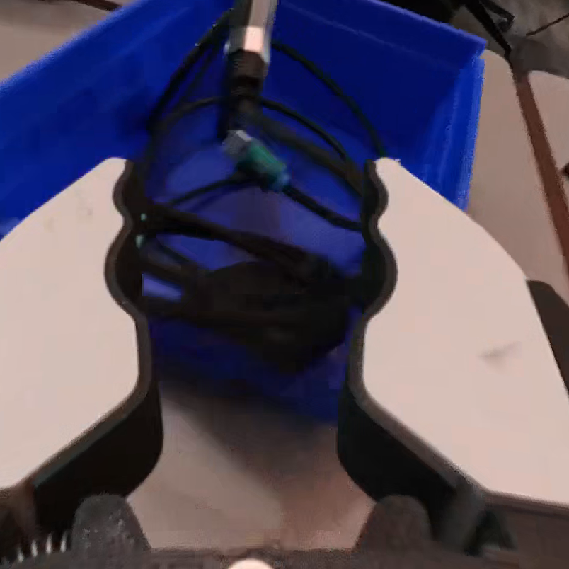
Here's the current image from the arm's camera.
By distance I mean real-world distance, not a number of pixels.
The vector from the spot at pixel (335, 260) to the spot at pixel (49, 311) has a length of 29 cm.
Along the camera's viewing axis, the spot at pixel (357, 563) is 6 cm out.
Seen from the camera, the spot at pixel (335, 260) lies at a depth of 37 cm.
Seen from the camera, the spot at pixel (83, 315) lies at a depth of 8 cm.
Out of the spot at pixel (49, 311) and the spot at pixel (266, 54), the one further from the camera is the spot at pixel (266, 54).
